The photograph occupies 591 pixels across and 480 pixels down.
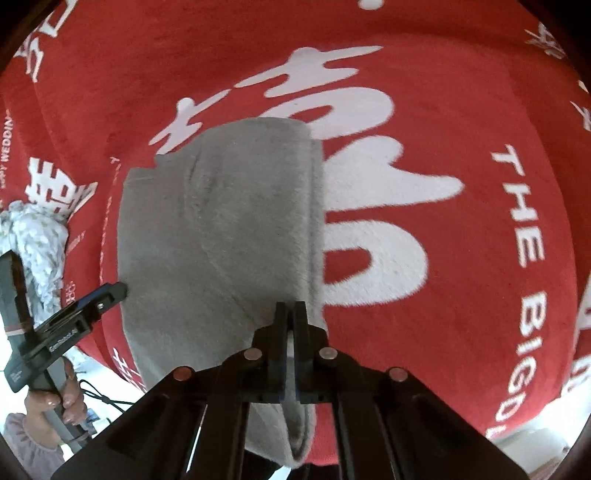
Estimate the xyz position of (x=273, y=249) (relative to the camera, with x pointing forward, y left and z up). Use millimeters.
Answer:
(139, 11, 0)

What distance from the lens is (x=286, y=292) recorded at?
13.4 centimetres

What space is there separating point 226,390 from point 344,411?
37 mm

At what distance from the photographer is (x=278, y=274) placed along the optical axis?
13.6 cm

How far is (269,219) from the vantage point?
14.2cm

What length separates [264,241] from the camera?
141 millimetres

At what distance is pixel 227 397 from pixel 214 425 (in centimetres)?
1.2

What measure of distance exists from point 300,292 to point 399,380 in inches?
3.13

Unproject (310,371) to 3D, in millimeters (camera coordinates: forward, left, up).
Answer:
(74, -7, -45)

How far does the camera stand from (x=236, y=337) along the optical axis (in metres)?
0.136

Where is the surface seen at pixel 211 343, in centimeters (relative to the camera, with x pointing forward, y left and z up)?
(14.0, 5.6, -6.6)

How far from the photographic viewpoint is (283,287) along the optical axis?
135mm

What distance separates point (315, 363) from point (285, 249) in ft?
0.243

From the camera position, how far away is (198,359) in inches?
5.57

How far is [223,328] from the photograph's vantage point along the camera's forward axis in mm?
139

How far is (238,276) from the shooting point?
143 mm
